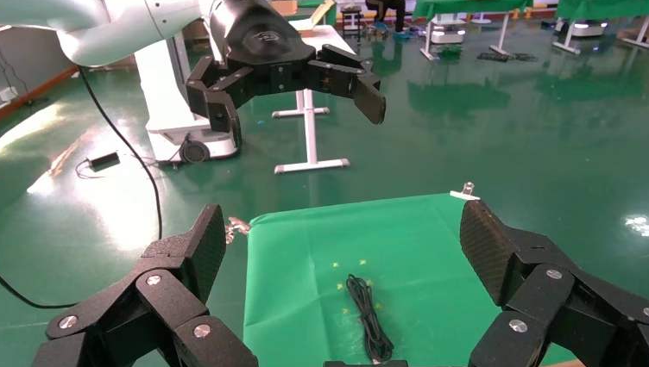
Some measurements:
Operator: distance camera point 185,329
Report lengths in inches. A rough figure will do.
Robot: That's 3 in.
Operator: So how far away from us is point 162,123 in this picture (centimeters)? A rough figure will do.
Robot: Depth: 236 cm.
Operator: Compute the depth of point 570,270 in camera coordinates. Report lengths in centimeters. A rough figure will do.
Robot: Depth: 10 cm.
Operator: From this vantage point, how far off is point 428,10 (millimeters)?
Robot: The depth is 3484 mm.
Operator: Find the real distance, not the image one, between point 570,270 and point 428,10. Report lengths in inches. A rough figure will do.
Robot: 151 in or so.
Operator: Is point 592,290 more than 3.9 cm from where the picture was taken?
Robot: yes
